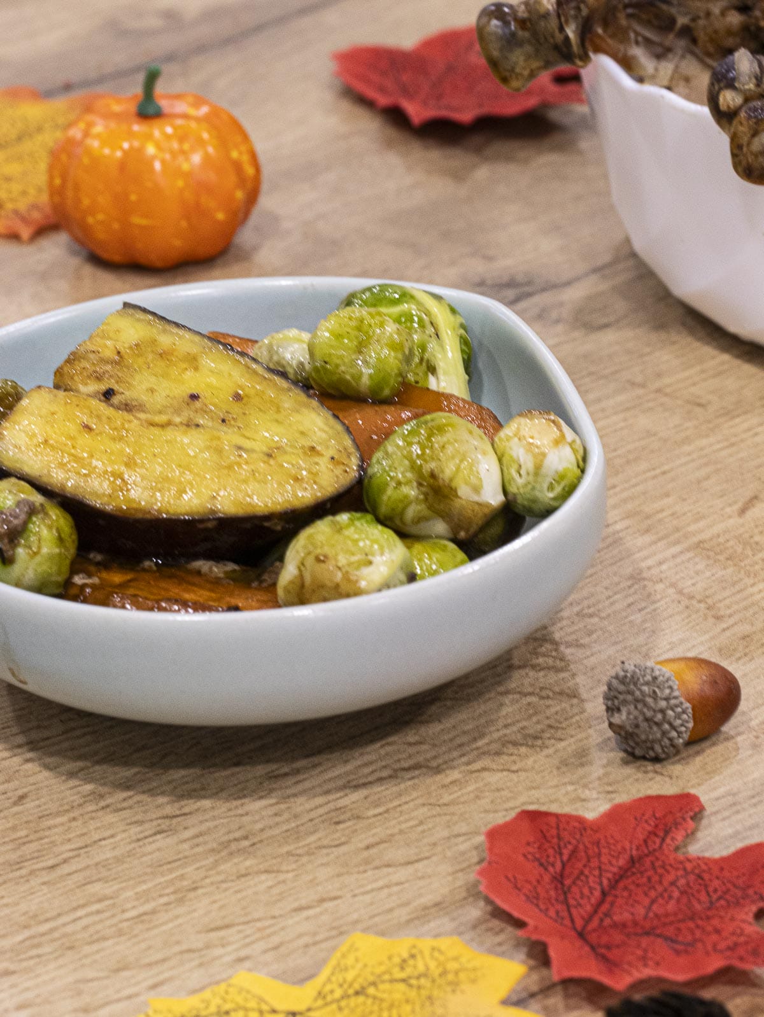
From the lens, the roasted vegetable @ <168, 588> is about 402 millimeters away.
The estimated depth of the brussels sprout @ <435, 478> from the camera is 404 millimeters.
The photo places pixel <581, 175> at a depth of 712 millimeters.
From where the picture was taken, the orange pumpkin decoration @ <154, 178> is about 638 millimeters away.
